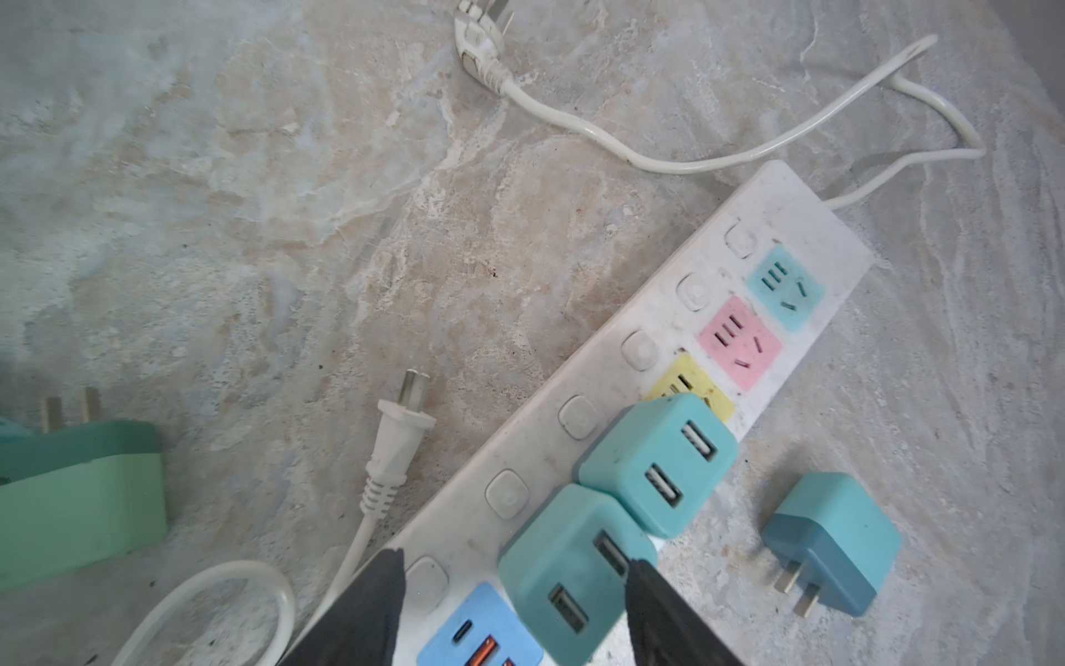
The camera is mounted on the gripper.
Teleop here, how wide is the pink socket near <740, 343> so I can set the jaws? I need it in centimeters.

3.4 centimeters

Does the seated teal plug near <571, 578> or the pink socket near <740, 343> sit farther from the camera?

the pink socket

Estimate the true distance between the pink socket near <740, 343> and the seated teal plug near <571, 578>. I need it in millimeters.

132 millimeters

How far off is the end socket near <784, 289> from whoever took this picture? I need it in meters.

0.187 meters

